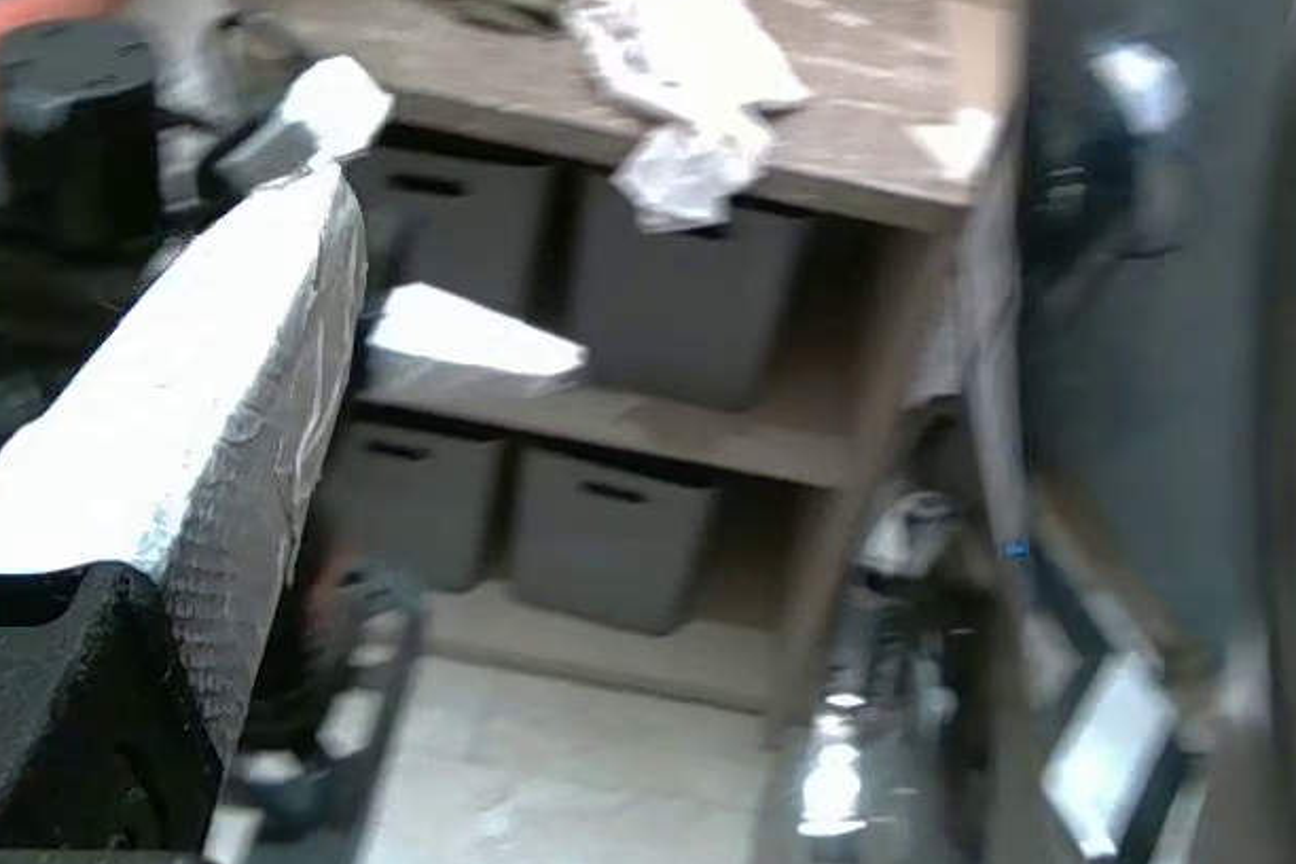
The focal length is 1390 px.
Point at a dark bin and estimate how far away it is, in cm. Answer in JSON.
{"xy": [678, 295], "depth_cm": 144.6}
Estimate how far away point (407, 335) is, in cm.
50.8
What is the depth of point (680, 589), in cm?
170.8
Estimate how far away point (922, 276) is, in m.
1.356
